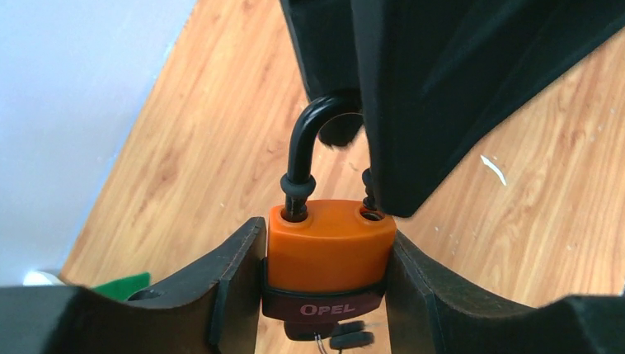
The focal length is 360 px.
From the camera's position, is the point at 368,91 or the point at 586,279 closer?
the point at 368,91

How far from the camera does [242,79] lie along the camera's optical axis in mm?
533

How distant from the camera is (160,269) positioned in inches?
19.45

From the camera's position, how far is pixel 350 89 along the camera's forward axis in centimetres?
9.5

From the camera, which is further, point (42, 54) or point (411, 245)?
point (42, 54)

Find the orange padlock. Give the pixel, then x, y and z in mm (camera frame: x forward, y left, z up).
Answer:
[331, 243], at (110, -6, -21)

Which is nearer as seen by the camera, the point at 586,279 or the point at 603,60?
the point at 586,279

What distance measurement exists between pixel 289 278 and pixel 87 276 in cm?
58.9

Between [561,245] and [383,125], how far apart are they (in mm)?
272

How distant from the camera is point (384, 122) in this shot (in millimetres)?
70

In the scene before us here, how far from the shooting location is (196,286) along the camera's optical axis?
81mm

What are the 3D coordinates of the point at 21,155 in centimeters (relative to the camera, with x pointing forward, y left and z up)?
(54.8, 43.1, 3.1)

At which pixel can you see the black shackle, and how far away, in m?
(302, 148), 0.098 m

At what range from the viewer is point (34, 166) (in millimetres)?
564

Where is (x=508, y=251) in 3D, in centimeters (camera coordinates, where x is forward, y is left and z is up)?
(28.2, -16.1, -6.1)

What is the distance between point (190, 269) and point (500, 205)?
28.0 centimetres

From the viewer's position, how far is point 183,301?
0.224 feet

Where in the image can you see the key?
(351,338)

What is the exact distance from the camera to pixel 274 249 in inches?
4.39

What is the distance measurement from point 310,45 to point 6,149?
0.622 meters
